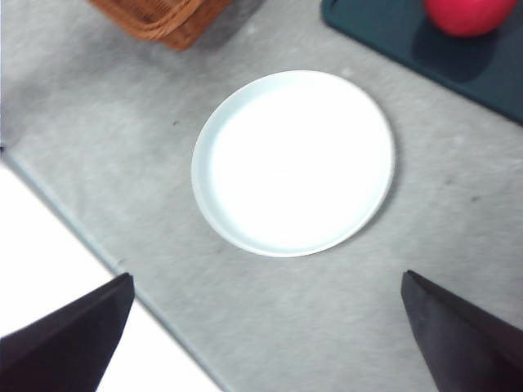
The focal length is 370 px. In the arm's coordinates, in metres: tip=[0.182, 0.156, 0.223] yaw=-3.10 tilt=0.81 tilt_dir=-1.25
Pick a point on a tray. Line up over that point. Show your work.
Tray: at (425, 49)
Going straight down, the gripper lands at: (334, 323)
Gap right in the image ≈ 0.102 m
Gap up in the image ≈ 0.249 m
Image right, in the arm's axes = (cos(yaw), sin(yaw)) = (cos(-3.10), sin(-3.10)) = (-0.999, -0.042)
Image up, in the arm's axes = (-sin(yaw), cos(yaw)) = (0.042, -0.999)
Move = gap right × image right + gap up × image up = 0.102 × (-0.999, -0.042) + 0.249 × (0.042, -0.999) = (-0.091, -0.253) m
Target = tip + move = (0.182, 0.156) + (-0.091, -0.253) = (0.091, -0.097) m
Distance to move = √((-0.091)² + (-0.253)²) = 0.269 m
Lined up before the move (within 0.02 m)? 0.269 ≥ 0.02, so no
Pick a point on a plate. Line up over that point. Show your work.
Plate: at (292, 162)
Going straight down, the gripper lands at: (334, 323)
Gap right in the image ≈ -0.030 m
Gap up in the image ≈ 0.145 m
Image right, in the arm's axes = (cos(yaw), sin(yaw)) = (cos(-3.10), sin(-3.10)) = (-0.999, -0.042)
Image up, in the arm's axes = (-sin(yaw), cos(yaw)) = (0.042, -0.999)
Move = gap right × image right + gap up × image up = -0.030 × (-0.999, -0.042) + 0.145 × (0.042, -0.999) = (0.036, -0.144) m
Target = tip + move = (0.182, 0.156) + (0.036, -0.144) = (0.218, 0.012) m
Distance to move = √(0.036² + (-0.144)²) = 0.148 m
Lined up before the move (within 0.02 m)? 0.148 ≥ 0.02, so no
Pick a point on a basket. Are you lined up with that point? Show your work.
Basket: at (167, 18)
Going straight down, the gripper lands at: (334, 323)
Gap right in the image ≈ -0.141 m
Gap up in the image ≈ 0.288 m
Image right, in the arm's axes = (cos(yaw), sin(yaw)) = (cos(-3.10), sin(-3.10)) = (-0.999, -0.042)
Image up, in the arm's axes = (-sin(yaw), cos(yaw)) = (0.042, -0.999)
Move = gap right × image right + gap up × image up = -0.141 × (-0.999, -0.042) + 0.288 × (0.042, -0.999) = (0.153, -0.282) m
Target = tip + move = (0.182, 0.156) + (0.153, -0.282) = (0.335, -0.126) m
Distance to move = √(0.153² + (-0.282)²) = 0.321 m
Lined up (within 0.02 m)? 0.321 ≥ 0.02, so no
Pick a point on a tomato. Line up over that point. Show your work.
Tomato: at (468, 15)
Going straight down, the gripper lands at: (334, 323)
Gap right in the image ≈ 0.133 m
Gap up in the image ≈ 0.245 m
Image right, in the arm's axes = (cos(yaw), sin(yaw)) = (cos(-3.10), sin(-3.10)) = (-0.999, -0.042)
Image up, in the arm's axes = (-sin(yaw), cos(yaw)) = (0.042, -0.999)
Move = gap right × image right + gap up × image up = 0.133 × (-0.999, -0.042) + 0.245 × (0.042, -0.999) = (-0.123, -0.250) m
Target = tip + move = (0.182, 0.156) + (-0.123, -0.250) = (0.059, -0.094) m
Distance to move = √((-0.123)² + (-0.250)²) = 0.279 m
Lined up before the move (within 0.02 m)? 0.279 ≥ 0.02, so no
